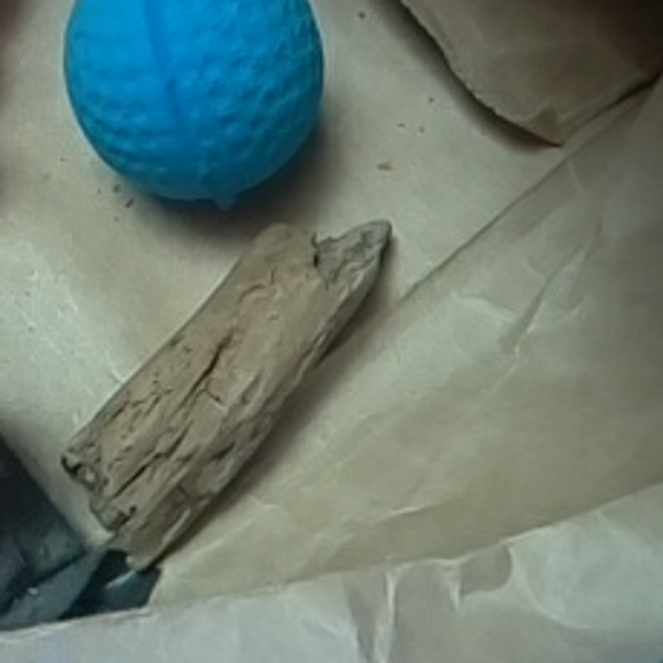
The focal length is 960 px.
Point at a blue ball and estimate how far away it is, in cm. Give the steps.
Position in the image: (194, 67)
Edge pixels: (68, 55), (320, 76)
Apparent size = sqrt((320 - 68)^2 + (76 - 55)^2) = 253 px
Real size ≈ 3.8 cm
Depth = focal length * real size / apparent size = 960 * 3.8 / 253 = 14.4 cm
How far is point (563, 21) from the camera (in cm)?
16.7
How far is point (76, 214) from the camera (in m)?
0.162
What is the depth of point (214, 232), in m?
0.162
